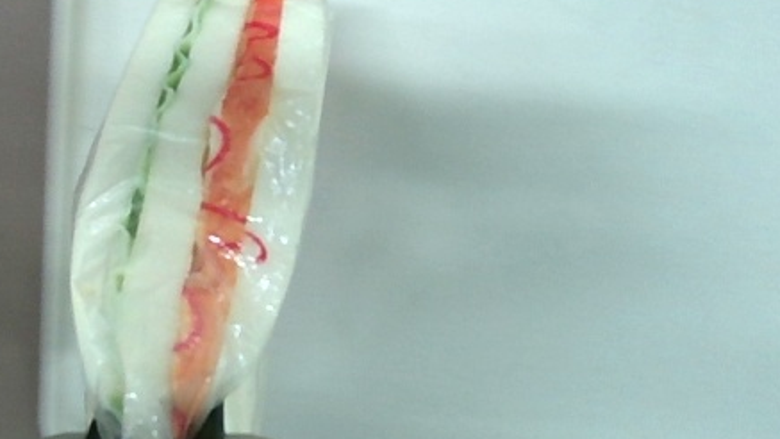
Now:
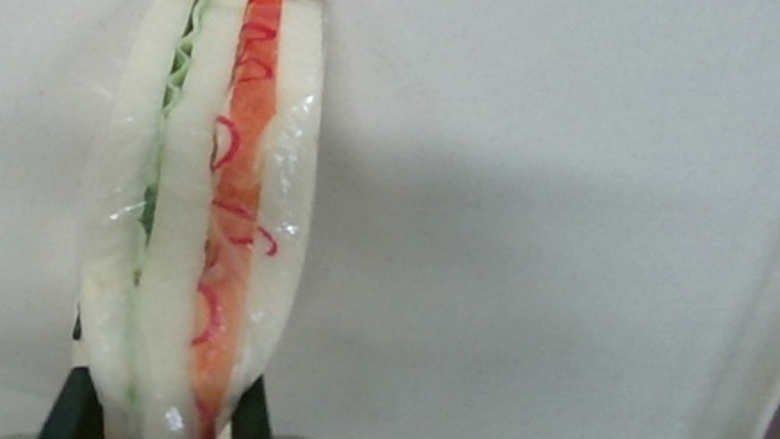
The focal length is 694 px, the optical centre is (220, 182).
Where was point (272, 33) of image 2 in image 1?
moved
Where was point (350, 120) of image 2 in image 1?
[656, 167]
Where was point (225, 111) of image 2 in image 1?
moved
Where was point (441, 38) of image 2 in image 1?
[742, 95]
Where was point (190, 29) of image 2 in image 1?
moved
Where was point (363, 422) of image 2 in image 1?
[653, 410]
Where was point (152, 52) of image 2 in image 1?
moved
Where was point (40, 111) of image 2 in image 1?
[389, 174]
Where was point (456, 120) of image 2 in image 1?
[751, 162]
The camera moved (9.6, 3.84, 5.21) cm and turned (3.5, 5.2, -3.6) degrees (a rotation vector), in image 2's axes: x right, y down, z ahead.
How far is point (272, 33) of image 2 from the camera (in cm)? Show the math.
Same point in image 1: it moved, so can't triangulate
Depth ≈ 17.9 cm
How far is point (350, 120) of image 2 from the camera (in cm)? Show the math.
Same point in image 1: (656, 167)
Lens distortion: small
Without the rotation = (656, 167) rotated by (-3.5, -5.2, 3.6) degrees = (572, 233)
Disparity in x = 572 - 350 = 222 px
Pixels from centre = 572 - 220 = 352 px
Depth = (focal length * move right - pixels from centre * move ahead) / disparity = (694 * 9.6 - 352 * 5.21) / 222 = (6662.4 - 1833.92) / 222 = 4828.48 / 222 = 21.7 cm
